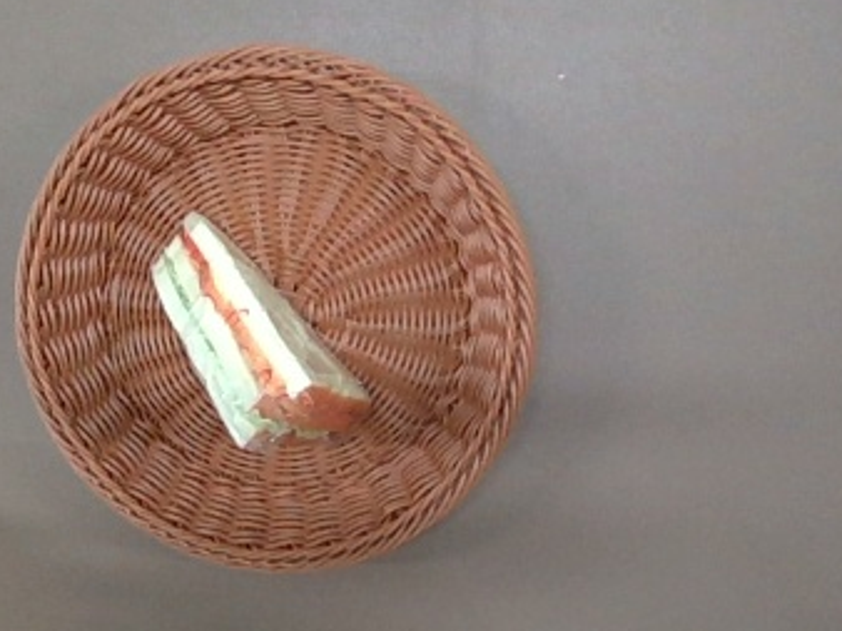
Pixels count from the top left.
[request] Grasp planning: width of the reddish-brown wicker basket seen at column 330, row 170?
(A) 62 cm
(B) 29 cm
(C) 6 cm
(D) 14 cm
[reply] (B)
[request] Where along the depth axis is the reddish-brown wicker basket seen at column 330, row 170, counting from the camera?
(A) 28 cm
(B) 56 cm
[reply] (B)
